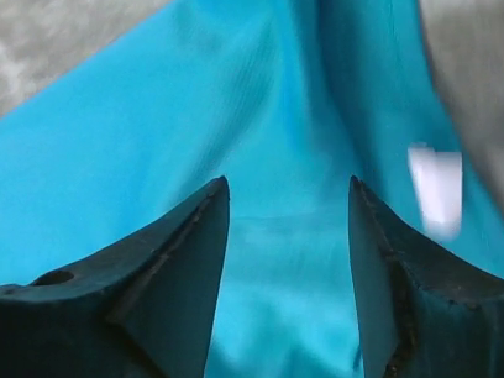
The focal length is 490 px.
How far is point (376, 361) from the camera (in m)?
0.09
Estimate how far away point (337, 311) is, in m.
0.21
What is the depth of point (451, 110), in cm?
16.0
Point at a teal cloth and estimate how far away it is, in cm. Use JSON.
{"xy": [278, 79], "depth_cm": 17.4}
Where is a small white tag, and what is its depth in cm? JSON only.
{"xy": [435, 169], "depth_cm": 16.2}
